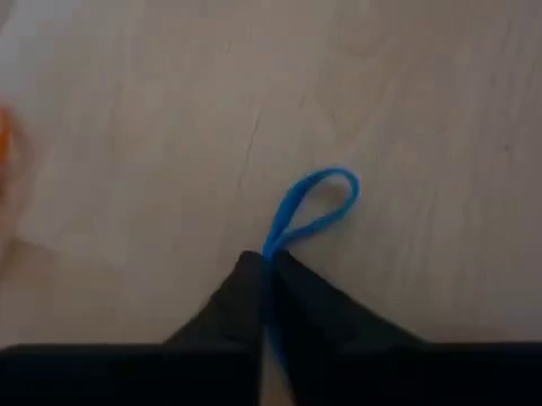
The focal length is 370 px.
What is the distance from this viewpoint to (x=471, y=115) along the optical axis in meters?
0.094

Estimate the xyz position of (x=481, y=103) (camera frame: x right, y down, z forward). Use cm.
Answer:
(5.2, -2.5, 9.5)

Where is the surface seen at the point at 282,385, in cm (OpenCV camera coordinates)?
(0.3, 4.3, 8.6)

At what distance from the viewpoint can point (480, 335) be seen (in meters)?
0.084

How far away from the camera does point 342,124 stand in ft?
0.315

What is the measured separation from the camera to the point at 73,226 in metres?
0.094

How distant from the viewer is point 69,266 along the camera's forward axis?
92 millimetres

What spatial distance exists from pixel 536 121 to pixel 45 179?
12.8 centimetres

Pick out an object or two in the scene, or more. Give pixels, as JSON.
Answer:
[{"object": "single blue rubber band", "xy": [313, 209]}]

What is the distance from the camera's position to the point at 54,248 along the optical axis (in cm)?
9.3

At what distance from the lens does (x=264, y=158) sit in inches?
3.75

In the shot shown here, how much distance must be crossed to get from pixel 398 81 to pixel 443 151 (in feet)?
0.070

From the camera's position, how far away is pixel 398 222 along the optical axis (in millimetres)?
90

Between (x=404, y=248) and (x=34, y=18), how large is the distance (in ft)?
0.421

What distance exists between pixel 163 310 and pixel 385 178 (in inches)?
2.51
